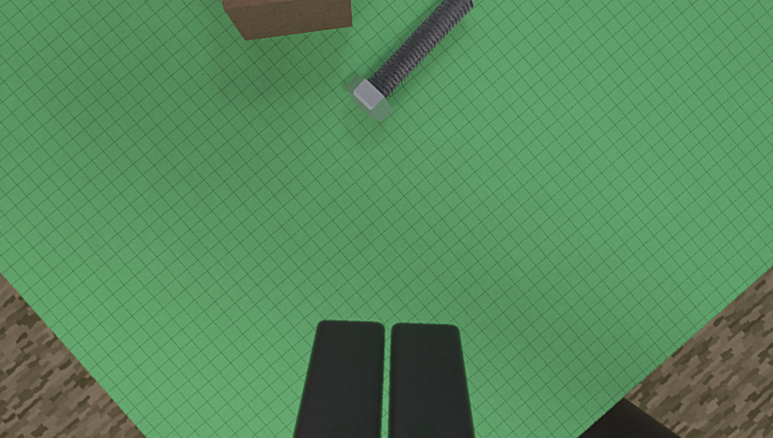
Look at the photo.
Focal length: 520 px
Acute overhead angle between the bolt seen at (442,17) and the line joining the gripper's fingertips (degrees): 49 deg
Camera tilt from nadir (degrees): 2 deg
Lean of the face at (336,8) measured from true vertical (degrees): 0 deg
